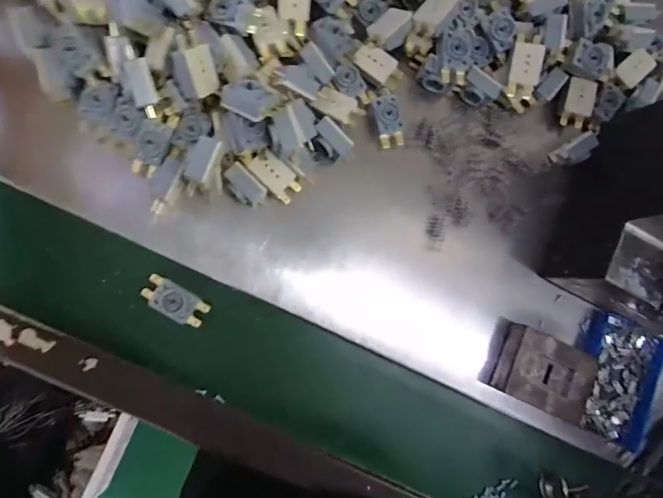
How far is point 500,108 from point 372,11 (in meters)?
0.164

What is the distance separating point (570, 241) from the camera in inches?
16.70

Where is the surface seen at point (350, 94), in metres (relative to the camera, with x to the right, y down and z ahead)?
(0.018, -0.150, 0.411)

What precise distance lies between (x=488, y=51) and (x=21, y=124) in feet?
1.488

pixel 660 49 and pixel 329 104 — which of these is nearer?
pixel 329 104

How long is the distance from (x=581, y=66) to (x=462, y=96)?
115 millimetres

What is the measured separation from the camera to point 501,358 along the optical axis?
42.6 centimetres

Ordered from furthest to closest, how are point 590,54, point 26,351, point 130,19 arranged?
point 590,54 → point 26,351 → point 130,19

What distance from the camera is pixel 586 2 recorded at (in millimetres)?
415

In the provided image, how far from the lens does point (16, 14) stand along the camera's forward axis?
339 mm

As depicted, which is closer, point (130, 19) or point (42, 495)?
point (130, 19)

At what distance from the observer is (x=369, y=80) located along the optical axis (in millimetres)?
420

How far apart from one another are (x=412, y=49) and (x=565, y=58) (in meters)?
0.157

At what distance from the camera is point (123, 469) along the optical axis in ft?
3.585

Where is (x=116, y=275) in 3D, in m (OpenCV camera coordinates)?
(-0.199, 0.023, 0.394)

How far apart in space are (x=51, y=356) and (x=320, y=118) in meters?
0.320

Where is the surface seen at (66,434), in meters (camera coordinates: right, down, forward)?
(-0.542, 0.375, 0.892)

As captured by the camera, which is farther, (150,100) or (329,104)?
(329,104)

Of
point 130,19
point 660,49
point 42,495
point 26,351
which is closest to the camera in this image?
point 130,19

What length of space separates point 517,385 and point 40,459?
87.1 centimetres

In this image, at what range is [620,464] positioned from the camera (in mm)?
446

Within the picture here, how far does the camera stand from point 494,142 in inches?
17.66

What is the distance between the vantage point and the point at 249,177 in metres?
0.373
